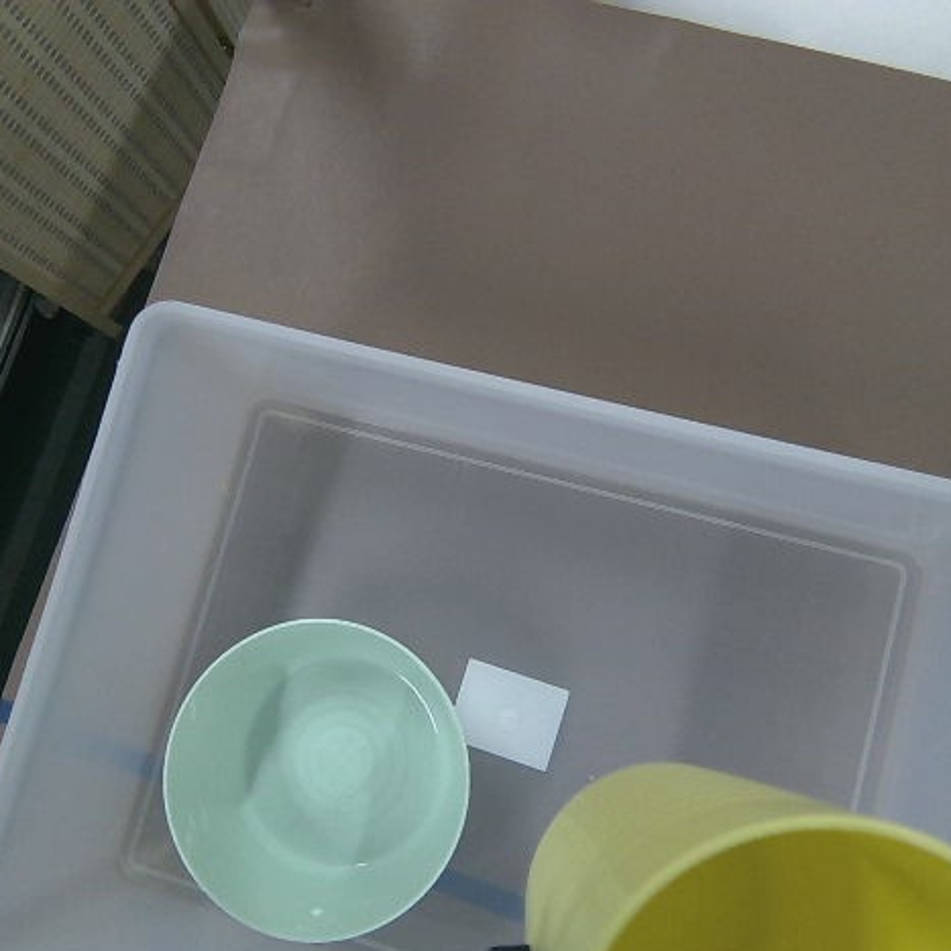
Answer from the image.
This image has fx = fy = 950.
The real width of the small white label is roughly 4.6 cm.
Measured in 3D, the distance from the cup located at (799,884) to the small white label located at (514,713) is 20.8 cm.
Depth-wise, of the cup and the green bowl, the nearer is the cup.
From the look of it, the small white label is 40.2 cm from the camera.
